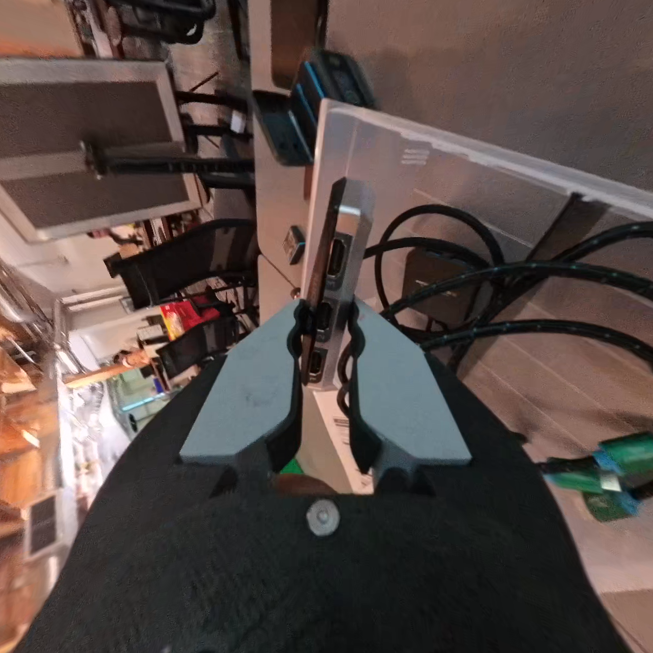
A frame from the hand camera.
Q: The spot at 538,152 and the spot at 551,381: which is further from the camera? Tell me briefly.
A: Farther: the spot at 551,381
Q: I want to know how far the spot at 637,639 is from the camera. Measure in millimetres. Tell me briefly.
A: Roughly 213 millimetres from the viewpoint.
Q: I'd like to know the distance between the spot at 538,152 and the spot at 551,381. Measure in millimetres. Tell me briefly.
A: Roughly 157 millimetres in a straight line.
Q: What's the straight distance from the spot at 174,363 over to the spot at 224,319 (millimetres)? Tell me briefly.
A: I'd say 518 millimetres.
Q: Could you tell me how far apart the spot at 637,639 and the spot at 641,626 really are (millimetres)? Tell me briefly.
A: Around 15 millimetres, point to point.
